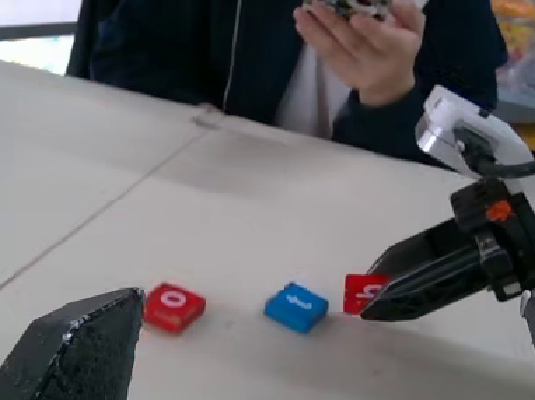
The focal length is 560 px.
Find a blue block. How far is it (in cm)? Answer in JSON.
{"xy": [294, 308], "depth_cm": 32.9}
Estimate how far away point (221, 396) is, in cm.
27.1
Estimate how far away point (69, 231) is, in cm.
37.1
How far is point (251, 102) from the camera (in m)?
0.73
